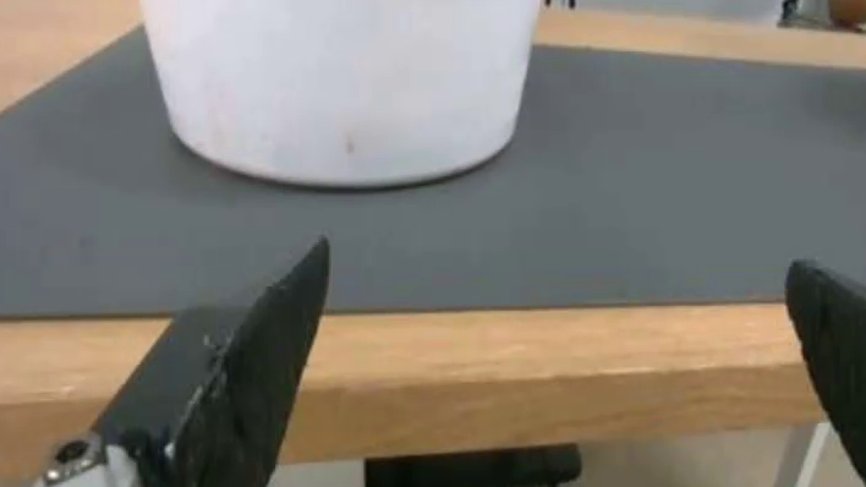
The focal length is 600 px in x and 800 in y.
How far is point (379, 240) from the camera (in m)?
0.261
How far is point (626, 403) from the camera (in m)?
0.224
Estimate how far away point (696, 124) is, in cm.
44.3
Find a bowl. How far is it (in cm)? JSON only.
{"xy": [334, 31], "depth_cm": 25.1}
